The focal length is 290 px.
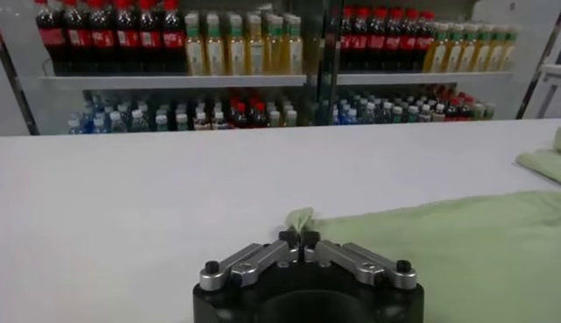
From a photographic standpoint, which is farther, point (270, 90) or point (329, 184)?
point (270, 90)

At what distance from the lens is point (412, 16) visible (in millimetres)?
1133

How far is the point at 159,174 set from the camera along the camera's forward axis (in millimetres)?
305

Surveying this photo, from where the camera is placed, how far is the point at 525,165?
36.1cm

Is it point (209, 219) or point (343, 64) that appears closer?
point (209, 219)

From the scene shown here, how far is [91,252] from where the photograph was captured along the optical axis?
0.213m

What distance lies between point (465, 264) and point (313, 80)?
3.034ft

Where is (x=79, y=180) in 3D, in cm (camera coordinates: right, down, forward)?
(-20.2, 1.4, 28.8)

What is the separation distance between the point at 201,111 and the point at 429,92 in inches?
43.77

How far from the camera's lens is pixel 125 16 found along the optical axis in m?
0.916

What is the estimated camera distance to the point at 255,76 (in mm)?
1058

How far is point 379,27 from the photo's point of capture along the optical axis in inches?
43.78

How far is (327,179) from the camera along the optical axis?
1.026ft

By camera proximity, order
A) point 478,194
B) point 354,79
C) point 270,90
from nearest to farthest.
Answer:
point 478,194, point 354,79, point 270,90

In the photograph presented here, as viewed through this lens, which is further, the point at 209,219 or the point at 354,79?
the point at 354,79

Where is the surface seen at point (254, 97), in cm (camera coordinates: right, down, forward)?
(-11.2, -29.3, 124.5)

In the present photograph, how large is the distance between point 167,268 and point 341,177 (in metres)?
0.195

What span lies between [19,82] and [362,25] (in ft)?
3.778

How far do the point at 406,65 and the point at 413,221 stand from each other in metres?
1.130

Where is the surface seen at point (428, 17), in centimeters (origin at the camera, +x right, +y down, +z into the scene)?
(58.8, -58.9, 114.3)

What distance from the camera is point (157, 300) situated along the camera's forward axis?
18.2 cm

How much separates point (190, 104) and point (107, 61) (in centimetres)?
34.4

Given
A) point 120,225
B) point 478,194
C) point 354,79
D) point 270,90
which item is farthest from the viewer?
point 270,90
